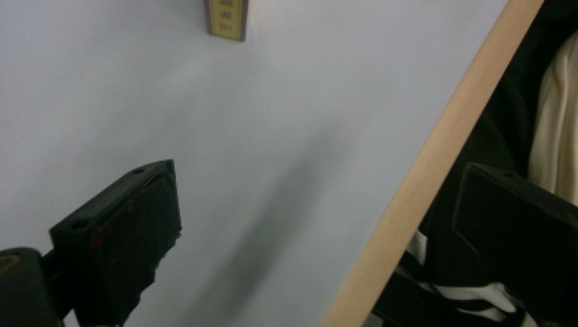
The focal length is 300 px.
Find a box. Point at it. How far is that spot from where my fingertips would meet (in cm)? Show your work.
Where the fingertips would meet: at (314, 183), depth ≈ 11.4 cm
Box: at (226, 17), depth ≈ 15.9 cm
Ahead = object depth − fingertip depth = 15.9 − 11.4 = 4.5 cm
Right of the fingertips ≈ -4.3 cm
Down from the fingertips ≈ -8.7 cm
Distance = √(ahead² + right² + down²) = √(4.5² + (-4.3)² + (-8.7)²) = 10.7 cm
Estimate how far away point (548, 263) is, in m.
0.064
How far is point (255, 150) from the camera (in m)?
0.177
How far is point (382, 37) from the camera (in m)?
0.200
